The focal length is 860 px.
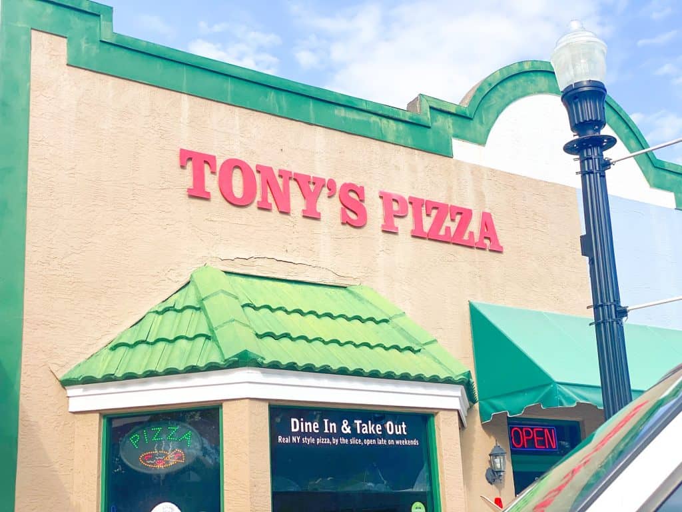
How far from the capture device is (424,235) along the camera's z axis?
1173cm

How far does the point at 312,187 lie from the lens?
35.7 ft

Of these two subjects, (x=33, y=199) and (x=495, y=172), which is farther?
(x=495, y=172)

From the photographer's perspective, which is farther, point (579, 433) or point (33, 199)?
point (579, 433)

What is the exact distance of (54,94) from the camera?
9.32 meters

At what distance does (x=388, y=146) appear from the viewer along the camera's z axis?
11.8m

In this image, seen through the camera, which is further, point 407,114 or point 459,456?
point 407,114

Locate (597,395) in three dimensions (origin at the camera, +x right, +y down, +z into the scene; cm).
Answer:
(313, 169, 1048)

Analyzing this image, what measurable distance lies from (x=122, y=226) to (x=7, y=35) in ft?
7.71

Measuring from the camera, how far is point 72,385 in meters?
8.59

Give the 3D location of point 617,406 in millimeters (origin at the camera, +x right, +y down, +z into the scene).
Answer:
(2124, 1155, 6621)

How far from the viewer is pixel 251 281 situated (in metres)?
9.95

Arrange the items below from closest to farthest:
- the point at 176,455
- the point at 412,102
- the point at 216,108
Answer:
the point at 176,455
the point at 216,108
the point at 412,102

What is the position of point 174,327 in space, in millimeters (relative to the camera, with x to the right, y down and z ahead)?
(-1725, 733, 8898)

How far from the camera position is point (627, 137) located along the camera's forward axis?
1485 cm

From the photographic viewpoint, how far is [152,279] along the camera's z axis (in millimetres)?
9469

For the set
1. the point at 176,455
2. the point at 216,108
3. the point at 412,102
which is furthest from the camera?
the point at 412,102

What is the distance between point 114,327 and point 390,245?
3.93m

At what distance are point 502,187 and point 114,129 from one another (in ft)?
19.4

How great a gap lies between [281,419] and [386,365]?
137 centimetres

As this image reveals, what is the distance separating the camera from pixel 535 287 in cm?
1273

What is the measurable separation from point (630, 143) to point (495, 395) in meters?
6.04

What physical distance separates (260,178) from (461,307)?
11.2 feet
